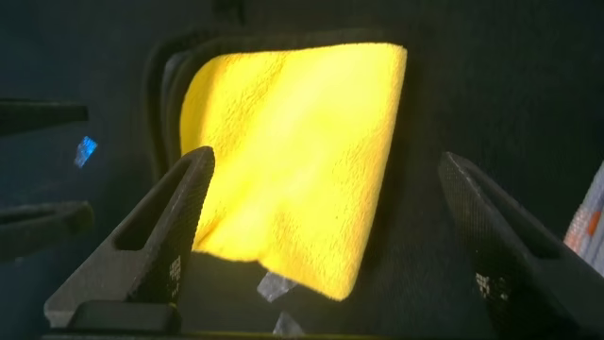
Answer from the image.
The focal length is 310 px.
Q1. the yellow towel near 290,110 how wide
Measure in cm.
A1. roughly 14.2 centimetres

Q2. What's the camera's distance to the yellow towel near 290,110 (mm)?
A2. roughly 200 millimetres

